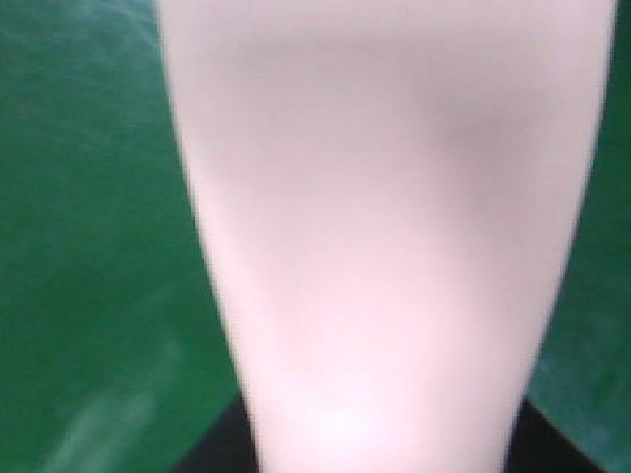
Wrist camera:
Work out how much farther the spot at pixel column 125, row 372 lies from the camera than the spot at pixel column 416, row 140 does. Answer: I'd say 11.5 cm.
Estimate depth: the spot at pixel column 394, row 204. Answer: It's about 7.6 cm away.
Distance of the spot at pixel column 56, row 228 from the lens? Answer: About 17.8 cm from the camera.
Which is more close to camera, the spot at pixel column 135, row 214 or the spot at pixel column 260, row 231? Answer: That would be the spot at pixel column 260, row 231.
